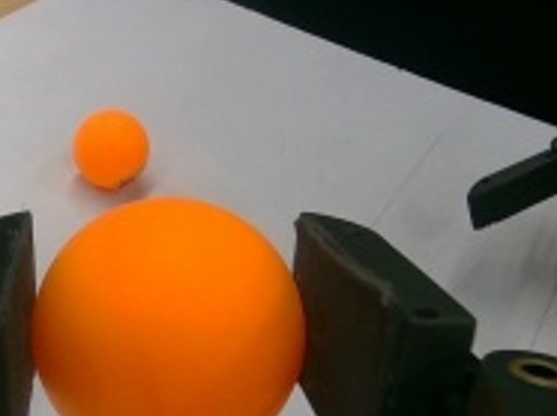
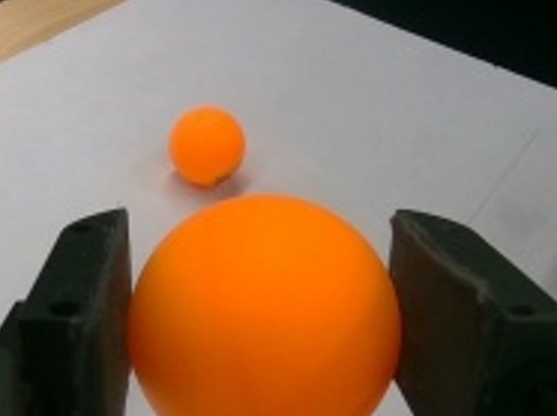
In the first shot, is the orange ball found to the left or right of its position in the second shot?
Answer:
left
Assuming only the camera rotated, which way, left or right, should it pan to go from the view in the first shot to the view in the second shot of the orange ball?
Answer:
left
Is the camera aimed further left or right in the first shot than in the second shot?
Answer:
right
